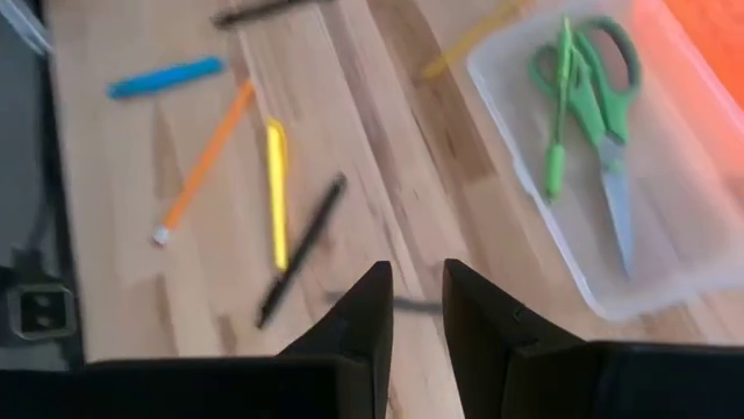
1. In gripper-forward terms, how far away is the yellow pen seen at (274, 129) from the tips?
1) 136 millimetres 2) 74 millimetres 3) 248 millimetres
3
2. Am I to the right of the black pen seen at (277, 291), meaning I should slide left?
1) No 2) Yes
2
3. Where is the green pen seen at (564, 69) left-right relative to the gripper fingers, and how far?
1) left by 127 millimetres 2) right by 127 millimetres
2
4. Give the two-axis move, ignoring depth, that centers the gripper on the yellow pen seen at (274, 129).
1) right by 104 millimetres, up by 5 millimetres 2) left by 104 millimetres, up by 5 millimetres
2
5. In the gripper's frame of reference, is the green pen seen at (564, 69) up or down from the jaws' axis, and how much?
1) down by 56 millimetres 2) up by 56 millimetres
2
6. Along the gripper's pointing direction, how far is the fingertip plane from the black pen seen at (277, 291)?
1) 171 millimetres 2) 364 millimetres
1
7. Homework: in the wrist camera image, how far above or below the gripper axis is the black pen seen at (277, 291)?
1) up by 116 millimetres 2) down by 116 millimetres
2
